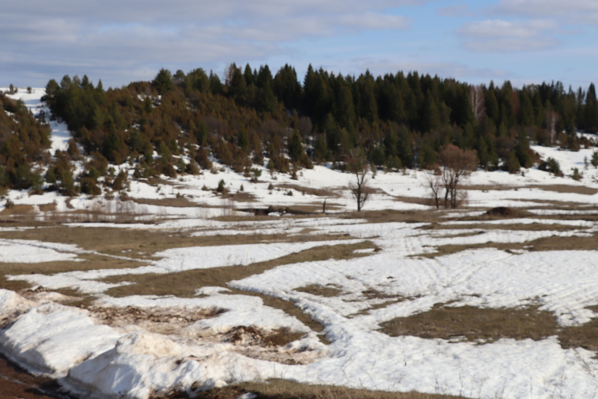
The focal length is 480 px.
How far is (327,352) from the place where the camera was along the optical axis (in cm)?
1147

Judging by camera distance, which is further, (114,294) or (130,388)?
(114,294)

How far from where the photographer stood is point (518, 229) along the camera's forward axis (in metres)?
29.7

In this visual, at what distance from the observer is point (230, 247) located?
28219 millimetres

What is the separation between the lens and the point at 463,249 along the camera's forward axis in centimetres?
2503

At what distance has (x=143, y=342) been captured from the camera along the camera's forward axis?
9805 millimetres

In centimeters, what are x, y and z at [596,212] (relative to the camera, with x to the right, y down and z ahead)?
(2440, 103, 3953)

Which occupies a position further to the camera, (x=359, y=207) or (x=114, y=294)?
(x=359, y=207)

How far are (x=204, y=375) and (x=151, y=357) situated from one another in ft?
4.11

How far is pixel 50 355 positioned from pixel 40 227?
30.8 metres

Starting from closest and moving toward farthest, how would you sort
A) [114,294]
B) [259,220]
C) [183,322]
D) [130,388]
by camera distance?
[130,388] → [183,322] → [114,294] → [259,220]

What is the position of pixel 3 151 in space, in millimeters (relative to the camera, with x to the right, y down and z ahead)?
(-37249, -6061, 60781)

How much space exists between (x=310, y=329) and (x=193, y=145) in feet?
224

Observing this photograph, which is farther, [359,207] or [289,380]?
[359,207]

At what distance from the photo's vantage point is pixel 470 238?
91.6 ft

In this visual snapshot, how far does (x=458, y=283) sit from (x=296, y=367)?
10397 mm

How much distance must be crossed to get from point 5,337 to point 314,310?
846 cm

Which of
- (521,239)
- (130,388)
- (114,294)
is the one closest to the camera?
(130,388)

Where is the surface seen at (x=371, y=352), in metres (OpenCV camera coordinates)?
(1.69, 3.58, 11.32)

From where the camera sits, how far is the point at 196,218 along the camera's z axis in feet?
144

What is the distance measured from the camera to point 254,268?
72.9ft

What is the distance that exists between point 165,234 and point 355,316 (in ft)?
74.8

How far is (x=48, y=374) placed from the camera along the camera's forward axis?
1033cm
